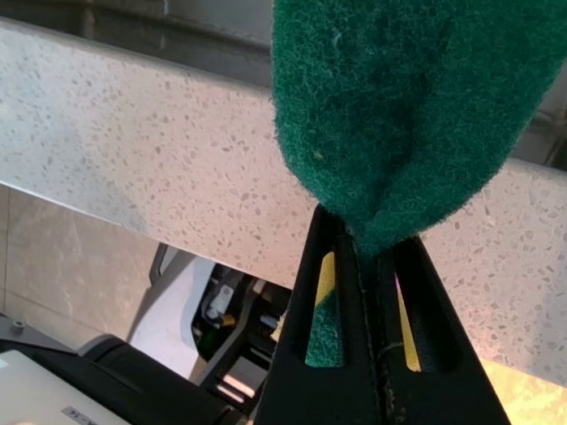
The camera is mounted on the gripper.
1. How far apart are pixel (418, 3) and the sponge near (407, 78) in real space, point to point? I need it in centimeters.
around 1.3 centimetres
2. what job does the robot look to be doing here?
Probably wiping or scrubbing around a sink
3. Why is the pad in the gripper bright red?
It isn't red, it's dark green.
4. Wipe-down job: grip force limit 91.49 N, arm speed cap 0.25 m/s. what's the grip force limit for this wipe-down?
The grip force limit is 91.49 N.
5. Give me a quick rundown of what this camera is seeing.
A black two-fingered gripper is pinching a fuzzy dark green pad above a pale speckled counter edge. Part of a metal basin shows along the top. Below the counter there's a tiled floor and some white and black equipment.
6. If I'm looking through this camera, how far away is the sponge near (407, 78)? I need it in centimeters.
around 10.0 centimetres
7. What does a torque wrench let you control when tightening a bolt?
How much torque is applied
